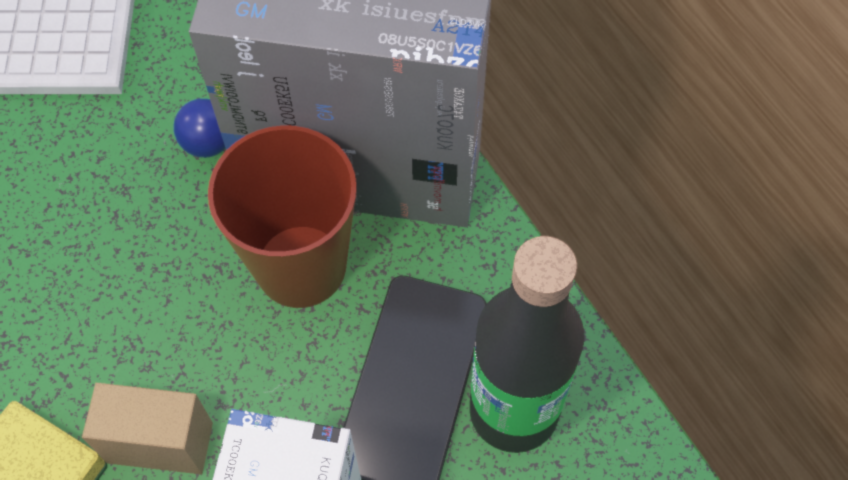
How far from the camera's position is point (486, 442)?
2.483 ft

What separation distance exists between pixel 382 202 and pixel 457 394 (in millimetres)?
146

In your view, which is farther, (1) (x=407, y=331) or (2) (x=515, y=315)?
(1) (x=407, y=331)

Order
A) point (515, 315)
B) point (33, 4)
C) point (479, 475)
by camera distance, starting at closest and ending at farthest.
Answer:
1. point (515, 315)
2. point (479, 475)
3. point (33, 4)

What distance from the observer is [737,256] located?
1.28 meters

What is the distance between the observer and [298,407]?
2.519ft

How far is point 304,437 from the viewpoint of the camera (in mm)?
589

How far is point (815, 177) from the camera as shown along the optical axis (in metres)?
1.07

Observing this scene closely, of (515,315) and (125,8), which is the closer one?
(515,315)

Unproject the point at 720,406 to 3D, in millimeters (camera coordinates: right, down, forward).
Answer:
(395, 222, 1539)

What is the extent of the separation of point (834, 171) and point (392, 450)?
1.718ft

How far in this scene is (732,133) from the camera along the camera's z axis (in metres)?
1.16

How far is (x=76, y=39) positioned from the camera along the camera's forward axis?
0.88m

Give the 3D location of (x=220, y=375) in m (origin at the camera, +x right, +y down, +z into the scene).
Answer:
(-0.137, 0.091, 0.778)

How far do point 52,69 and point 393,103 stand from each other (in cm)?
31.6

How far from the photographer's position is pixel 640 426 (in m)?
0.76

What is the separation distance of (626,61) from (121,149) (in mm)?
641
